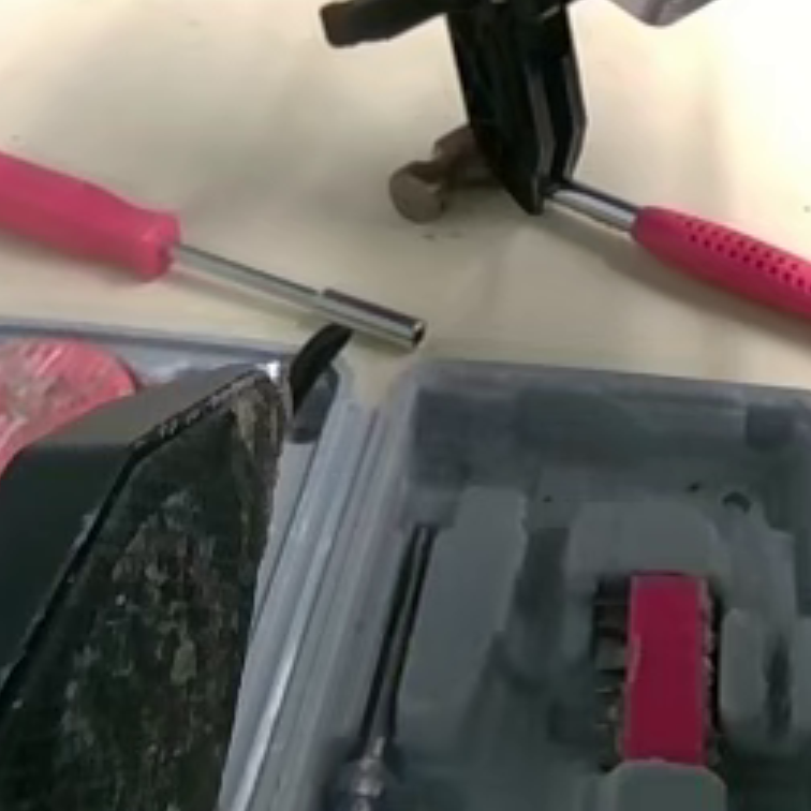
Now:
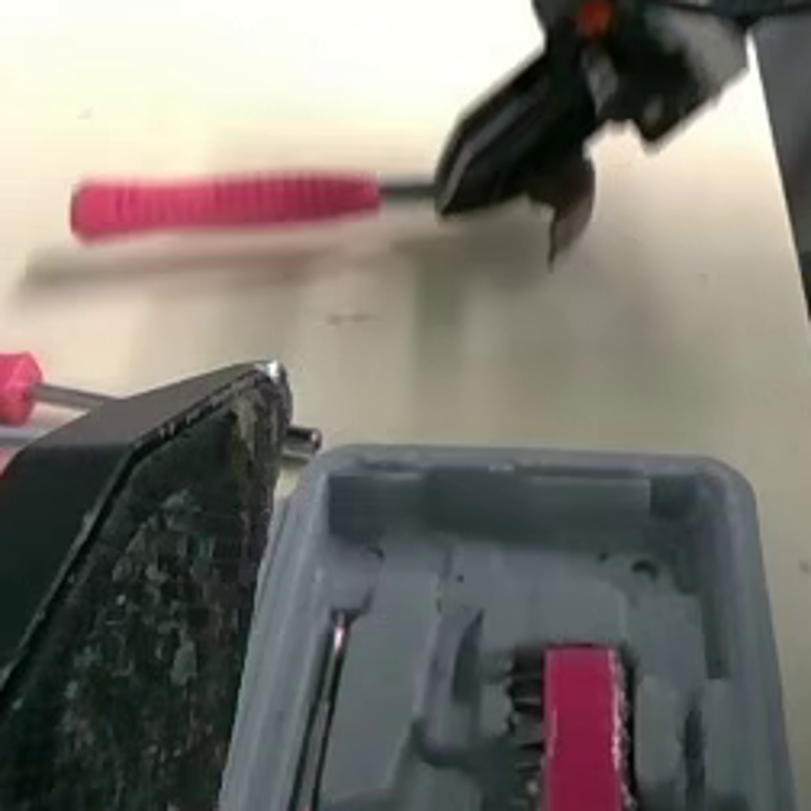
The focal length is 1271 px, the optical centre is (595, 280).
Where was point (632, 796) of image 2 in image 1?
[714, 728]
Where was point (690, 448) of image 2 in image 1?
[788, 381]
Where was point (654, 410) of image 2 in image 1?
[753, 341]
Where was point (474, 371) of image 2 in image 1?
[569, 293]
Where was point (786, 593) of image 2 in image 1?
out of view
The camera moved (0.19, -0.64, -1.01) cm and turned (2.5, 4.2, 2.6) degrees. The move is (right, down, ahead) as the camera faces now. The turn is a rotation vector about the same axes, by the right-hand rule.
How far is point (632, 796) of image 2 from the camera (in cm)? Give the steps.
Match in image 1: (714, 728)
Lens distortion: small
Without the rotation = (714, 728) rotated by (-2.5, -4.2, -2.6) degrees = (643, 785)
Shift in x = 643 - 632 = 11 px
Pixels from centre = 643 - 595 = 48 px
Depth = (focal length * move right - pixels from centre * move ahead) / shift = (1271 * 0.19 - 48 * (-1.01)) / 11 = (241.49 - (-48.48)) / 11 = 289.97 / 11 = 26.4 cm
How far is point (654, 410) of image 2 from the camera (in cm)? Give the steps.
Match in image 1: (753, 341)
Lens distortion: small
Without the rotation = (753, 341) rotated by (-2.5, -4.2, -2.6) degrees = (663, 391)
Shift in y = 391 - 410 = -19 px
Pixels from centre = 391 - 280 = 111 px
Depth = (focal length * move down - pixels from centre * move ahead) / shift = (1271 * (-0.64) - 111 * (-1.01)) / (-19) = (-813.44 - (-112.11)) / (-19) = -701.33 / (-19) = 36.9 cm
